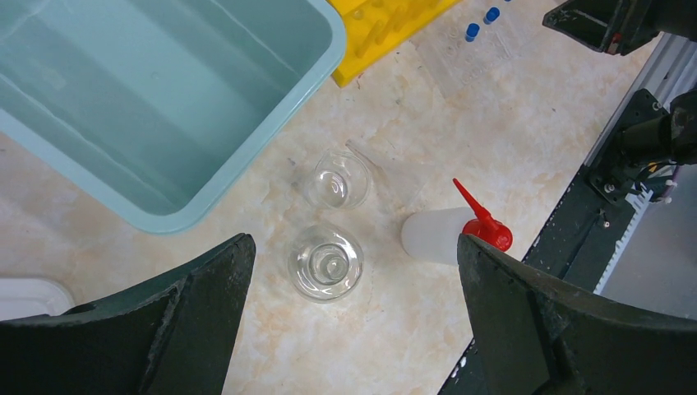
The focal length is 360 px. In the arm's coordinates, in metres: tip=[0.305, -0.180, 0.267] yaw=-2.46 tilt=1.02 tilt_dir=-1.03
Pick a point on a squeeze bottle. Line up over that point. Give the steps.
Squeeze bottle: pixel (431, 230)
Going straight down, the gripper lands at: (305, 245)
Error right in the picture ~ 0.124 m
Error up in the picture ~ 0.015 m
Picture right, in the arm's axes = (cos(yaw), sin(yaw)) = (cos(-2.46), sin(-2.46)) = (-0.777, -0.630)
Picture up, in the arm's axes = (-sin(yaw), cos(yaw)) = (0.630, -0.777)
Move = error right * picture right + error up * picture up = 0.124 * (-0.777, -0.630) + 0.015 * (0.630, -0.777) = (-0.087, -0.090) m
Goal = tip + move = (0.305, -0.180) + (-0.087, -0.090) = (0.218, -0.270) m
Length of the move = sqrt((-0.087)**2 + (-0.090)**2) = 0.125 m
Lined up already (within 0.02 m)? 0.125 >= 0.02, so no
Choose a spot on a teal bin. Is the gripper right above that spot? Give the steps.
Teal bin: pixel (153, 88)
Going straight down, the gripper lands at: (305, 245)
Error right in the picture ~ -0.162 m
Error up in the picture ~ 0.161 m
Picture right, in the arm's axes = (cos(yaw), sin(yaw)) = (cos(-2.46), sin(-2.46)) = (-0.777, -0.630)
Picture up, in the arm's axes = (-sin(yaw), cos(yaw)) = (0.630, -0.777)
Move = error right * picture right + error up * picture up = -0.162 * (-0.777, -0.630) + 0.161 * (0.630, -0.777) = (0.227, -0.023) m
Goal = tip + move = (0.305, -0.180) + (0.227, -0.023) = (0.532, -0.203) m
Length of the move = sqrt(0.227**2 + (-0.023)**2) = 0.228 m
Lined up (within 0.02 m)? 0.228 >= 0.02, so no
